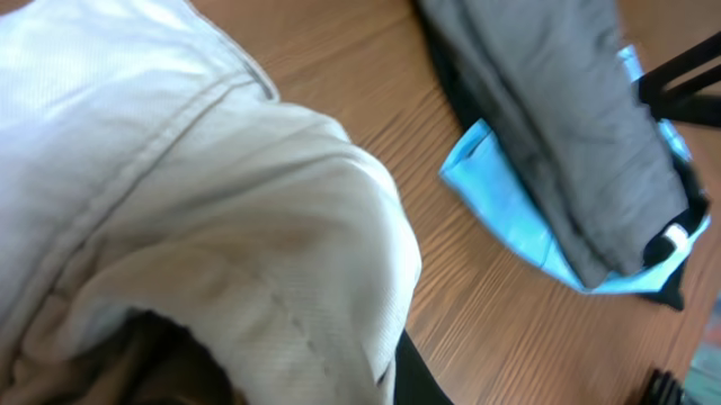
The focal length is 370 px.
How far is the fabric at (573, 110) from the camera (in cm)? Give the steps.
True size ≈ 16.5 cm
Edge pixels: (503, 151), (626, 80)
Size in the image = √((626 − 503)² + (151 − 80)²) = 142 px
Distance from the camera = focal length × true size / size in the image = 370 × 16.5 / 142 = 43.0 cm
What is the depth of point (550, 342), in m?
0.433
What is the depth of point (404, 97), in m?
0.412
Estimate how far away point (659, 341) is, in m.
0.516
